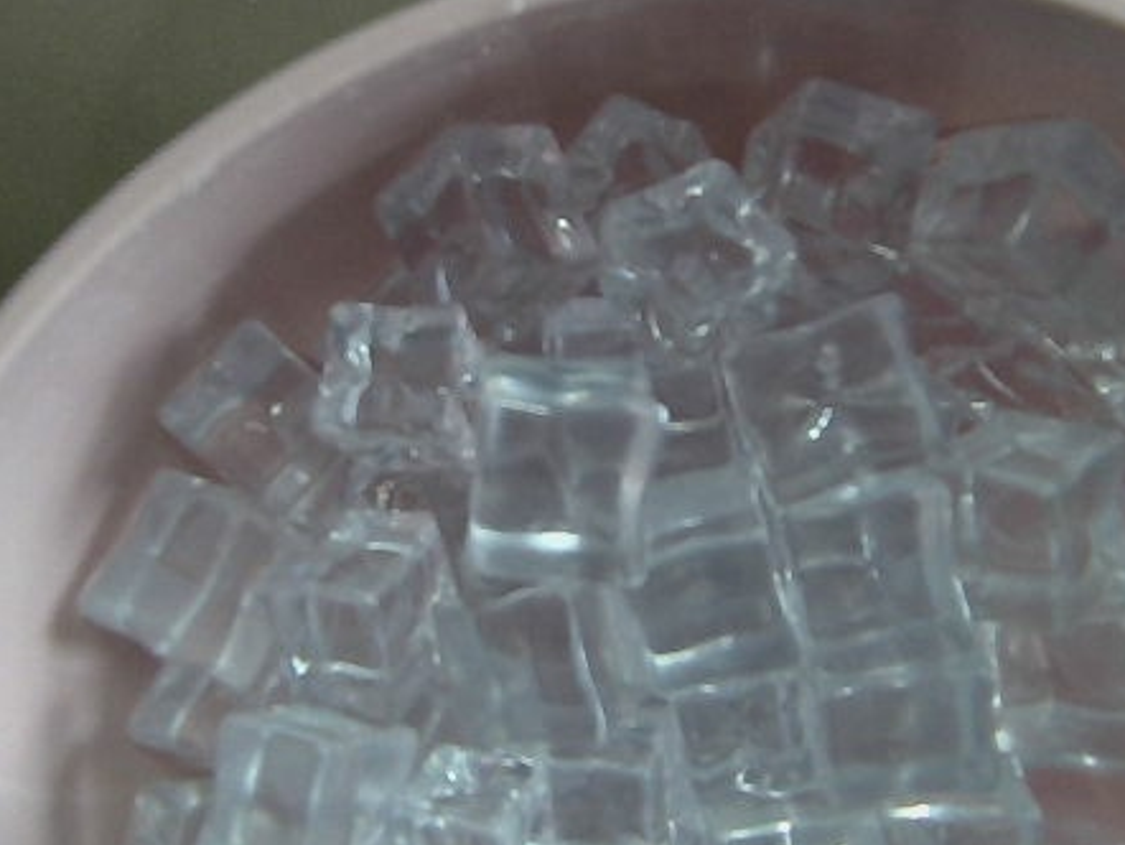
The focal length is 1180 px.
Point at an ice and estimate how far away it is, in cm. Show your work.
Pixel: (693, 258)
Edges: (608, 297), (779, 224)
Size in the image = √((779 − 608)² + (297 − 224)²) = 186 px
Real size ≈ 2.4 cm
Distance from the camera = focal length × real size / size in the image = 1180 × 2.4 / 186 = 15.2 cm
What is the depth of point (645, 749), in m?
0.162
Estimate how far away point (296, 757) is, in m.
0.167
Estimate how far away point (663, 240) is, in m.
0.154
